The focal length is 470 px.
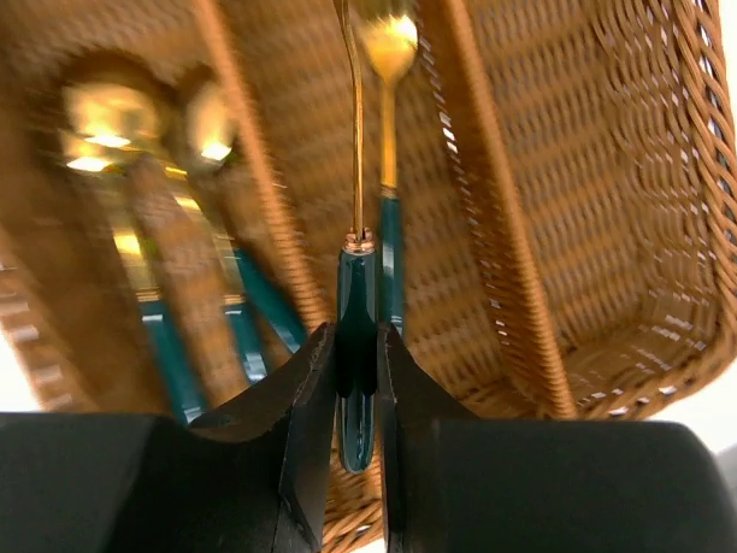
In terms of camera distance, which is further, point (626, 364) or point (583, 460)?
point (626, 364)

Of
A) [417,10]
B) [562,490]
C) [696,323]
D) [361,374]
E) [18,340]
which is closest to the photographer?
[562,490]

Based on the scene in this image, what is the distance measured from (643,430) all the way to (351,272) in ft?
0.316

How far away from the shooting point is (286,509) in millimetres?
67

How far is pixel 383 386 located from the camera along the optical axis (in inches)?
3.73

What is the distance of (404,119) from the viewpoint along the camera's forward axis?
0.730 ft

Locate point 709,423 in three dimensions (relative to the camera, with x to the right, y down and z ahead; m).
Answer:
(0.226, 0.097, 0.306)

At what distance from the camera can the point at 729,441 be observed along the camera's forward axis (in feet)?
1.028

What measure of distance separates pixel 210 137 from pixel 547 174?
0.538 feet

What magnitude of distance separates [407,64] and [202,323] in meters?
0.153

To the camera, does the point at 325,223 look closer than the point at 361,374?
No

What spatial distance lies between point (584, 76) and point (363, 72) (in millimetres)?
113

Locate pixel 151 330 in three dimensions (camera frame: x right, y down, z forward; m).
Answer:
(-0.096, 0.024, 0.210)

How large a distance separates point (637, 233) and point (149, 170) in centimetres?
24.6

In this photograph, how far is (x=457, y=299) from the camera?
24.4cm

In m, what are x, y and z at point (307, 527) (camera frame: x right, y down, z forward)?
(-0.011, 0.046, 0.086)

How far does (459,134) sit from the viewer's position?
208mm

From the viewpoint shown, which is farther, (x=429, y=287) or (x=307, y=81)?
(x=429, y=287)

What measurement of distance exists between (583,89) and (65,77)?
23.8 centimetres

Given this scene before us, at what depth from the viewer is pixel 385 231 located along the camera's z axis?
22.4cm

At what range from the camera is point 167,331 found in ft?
0.695

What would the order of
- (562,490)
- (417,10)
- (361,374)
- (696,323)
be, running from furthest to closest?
(696,323), (417,10), (361,374), (562,490)

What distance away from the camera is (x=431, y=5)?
187 millimetres
